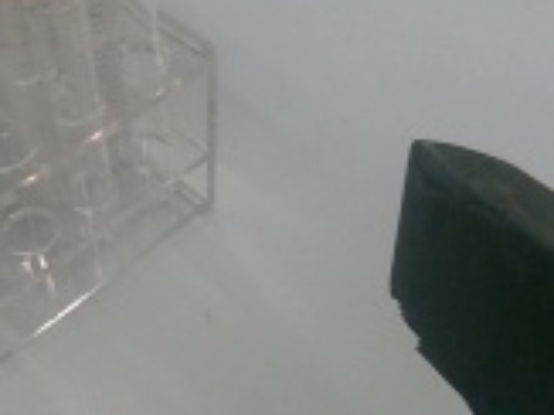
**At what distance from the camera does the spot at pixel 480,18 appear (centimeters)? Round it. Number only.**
35

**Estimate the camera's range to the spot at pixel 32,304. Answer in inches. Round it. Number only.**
9

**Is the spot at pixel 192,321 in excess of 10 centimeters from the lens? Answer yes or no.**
yes

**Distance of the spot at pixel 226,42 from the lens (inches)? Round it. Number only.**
13

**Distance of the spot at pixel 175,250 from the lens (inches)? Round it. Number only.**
10

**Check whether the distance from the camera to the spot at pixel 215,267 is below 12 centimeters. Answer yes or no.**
no

